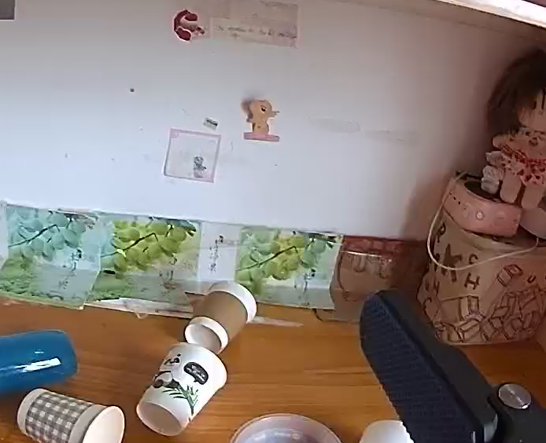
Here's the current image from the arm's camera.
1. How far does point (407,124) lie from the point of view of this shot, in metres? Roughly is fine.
Looks like 0.68m.
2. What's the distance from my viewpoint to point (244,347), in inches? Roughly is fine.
I'd say 25in.
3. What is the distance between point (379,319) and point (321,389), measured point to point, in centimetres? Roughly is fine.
Just about 49cm.
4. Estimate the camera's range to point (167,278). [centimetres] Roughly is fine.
I'd estimate 74cm.
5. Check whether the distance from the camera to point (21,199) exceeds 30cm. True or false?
true
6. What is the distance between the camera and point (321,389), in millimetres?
I'd estimate 567mm.
